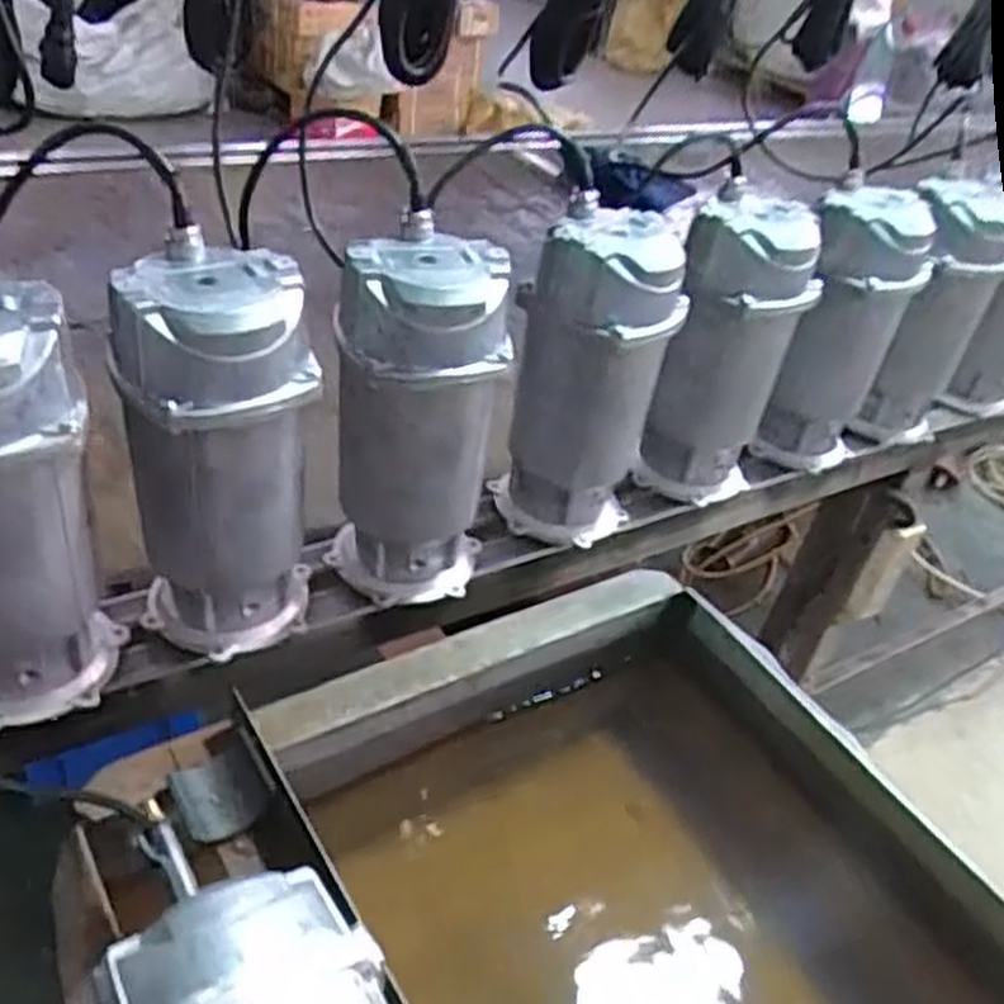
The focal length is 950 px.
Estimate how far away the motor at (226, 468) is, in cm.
70.2
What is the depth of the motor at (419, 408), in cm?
77.3
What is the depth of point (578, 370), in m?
0.80
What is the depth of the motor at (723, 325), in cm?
95.1
